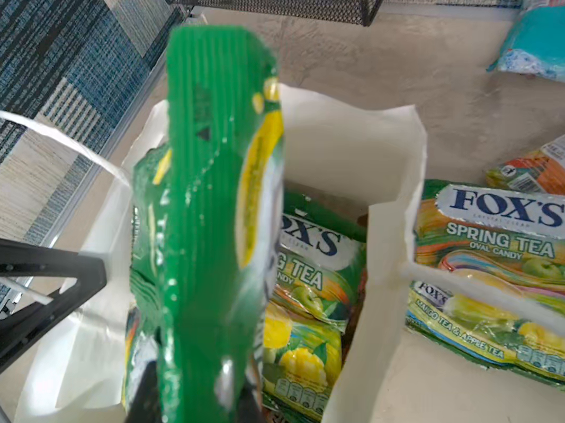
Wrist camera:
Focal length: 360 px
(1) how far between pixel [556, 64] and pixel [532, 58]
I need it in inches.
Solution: 0.8 in
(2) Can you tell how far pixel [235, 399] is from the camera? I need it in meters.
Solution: 0.070 m
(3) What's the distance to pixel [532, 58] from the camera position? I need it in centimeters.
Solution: 44.0 cm
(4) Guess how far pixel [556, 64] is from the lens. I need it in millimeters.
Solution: 435 mm
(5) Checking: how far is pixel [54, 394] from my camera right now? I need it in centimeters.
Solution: 16.0 cm
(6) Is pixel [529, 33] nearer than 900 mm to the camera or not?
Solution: Yes
